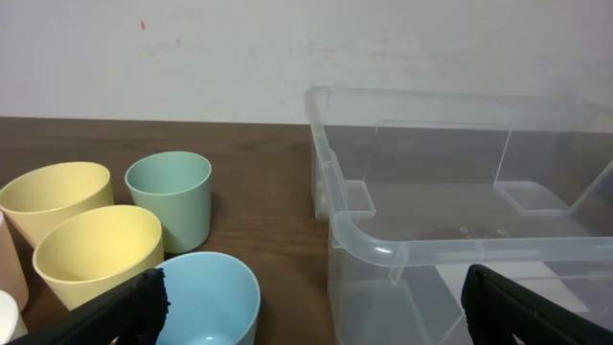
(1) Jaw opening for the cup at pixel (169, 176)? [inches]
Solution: about 2.6 inches
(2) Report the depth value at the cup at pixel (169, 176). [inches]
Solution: about 12.8 inches
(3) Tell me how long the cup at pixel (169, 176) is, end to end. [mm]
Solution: about 99 millimeters
